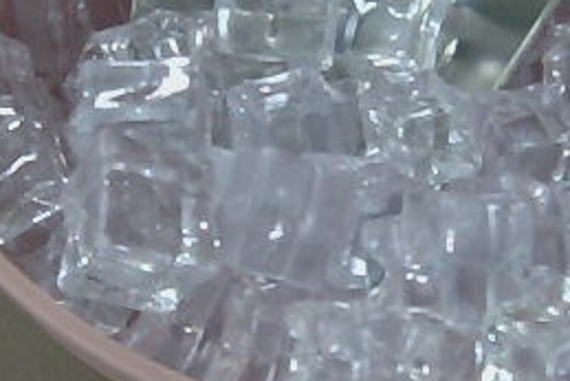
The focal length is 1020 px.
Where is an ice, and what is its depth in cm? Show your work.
Position in the image: (280, 7)
Edge pixels: (217, 4), (337, 17)
Span in pixels = √((337 − 217)² + (17 − 4)²) = 121 px
Real span ≈ 2.6 cm
Distance from the camera = focal length × real span ÷ span in pixels = 1020 × 2.6 ÷ 121 = 21.9 cm
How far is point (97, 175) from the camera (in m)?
0.20
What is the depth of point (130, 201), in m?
0.20
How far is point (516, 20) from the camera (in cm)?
23.8
